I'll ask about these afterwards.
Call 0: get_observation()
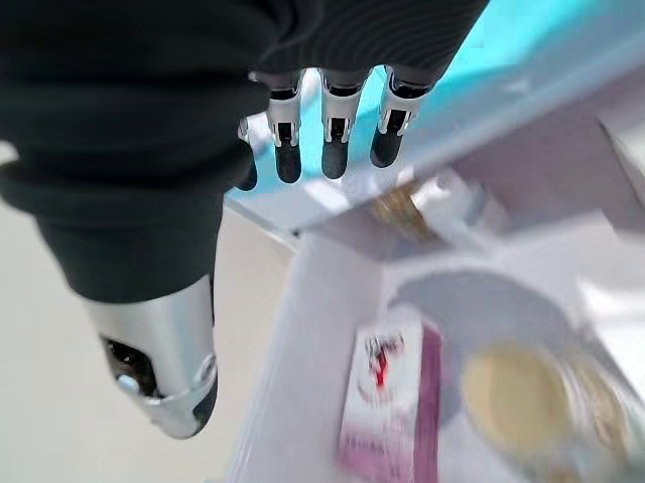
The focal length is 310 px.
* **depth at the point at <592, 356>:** 167 millimetres
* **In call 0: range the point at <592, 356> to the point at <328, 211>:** 200 millimetres
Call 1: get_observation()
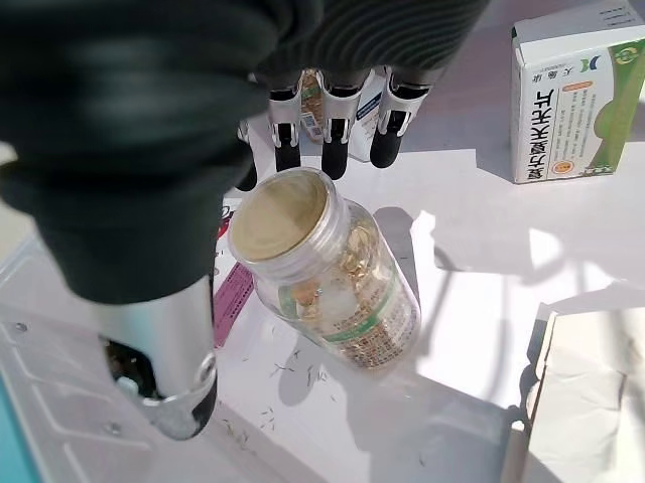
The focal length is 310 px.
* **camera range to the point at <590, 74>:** 134 millimetres
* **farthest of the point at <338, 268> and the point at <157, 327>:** The point at <338, 268>
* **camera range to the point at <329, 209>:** 101 millimetres
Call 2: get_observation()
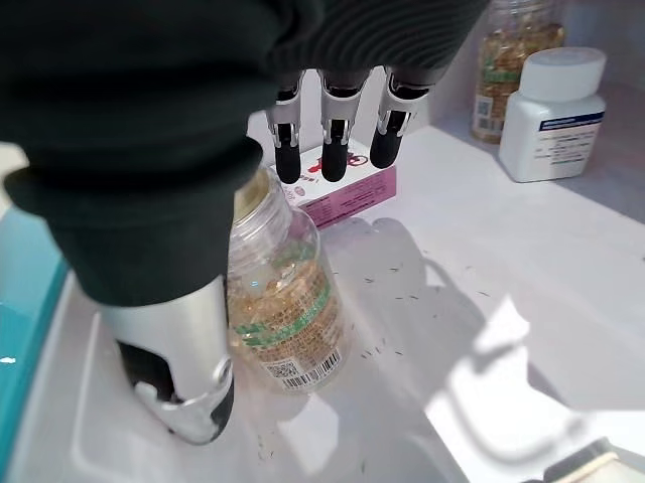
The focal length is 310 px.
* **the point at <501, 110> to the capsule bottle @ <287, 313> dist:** 203 millimetres
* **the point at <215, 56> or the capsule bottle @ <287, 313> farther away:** The capsule bottle @ <287, 313>
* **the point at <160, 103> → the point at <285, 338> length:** 97 millimetres
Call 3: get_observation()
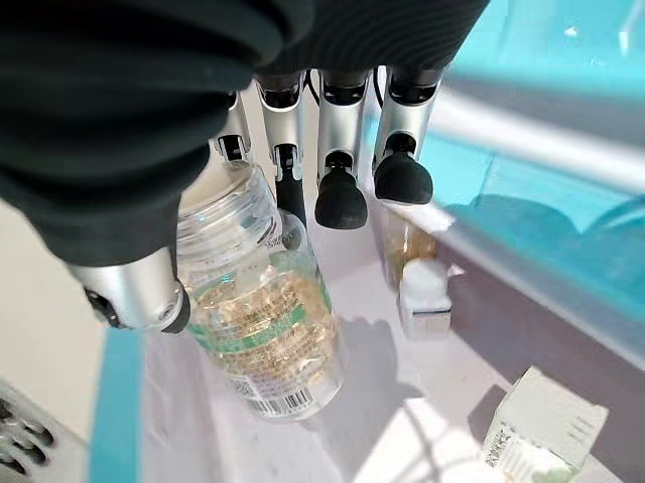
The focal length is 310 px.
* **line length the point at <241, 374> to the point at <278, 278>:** 32 millimetres
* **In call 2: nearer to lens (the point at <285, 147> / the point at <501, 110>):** The point at <285, 147>
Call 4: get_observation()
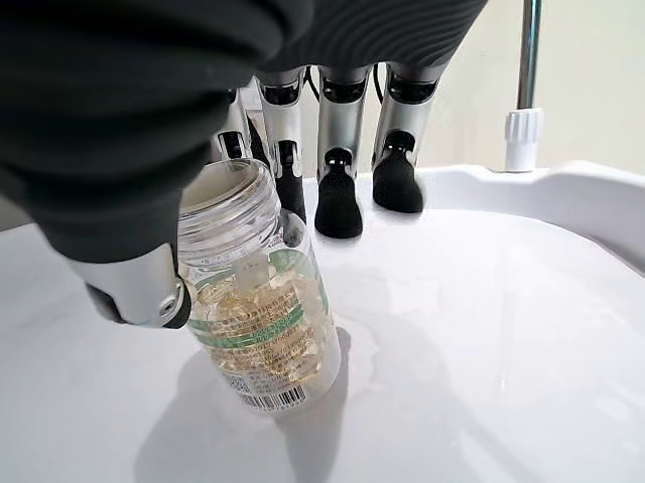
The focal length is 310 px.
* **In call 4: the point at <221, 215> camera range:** 72 millimetres
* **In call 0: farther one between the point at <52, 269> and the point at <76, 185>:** The point at <52, 269>
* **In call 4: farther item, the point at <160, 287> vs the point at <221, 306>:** The point at <221, 306>
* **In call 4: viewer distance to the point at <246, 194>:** 74 millimetres
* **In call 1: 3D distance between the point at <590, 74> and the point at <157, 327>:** 192 millimetres
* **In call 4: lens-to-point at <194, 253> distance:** 75 millimetres
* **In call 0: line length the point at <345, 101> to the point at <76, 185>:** 105 millimetres
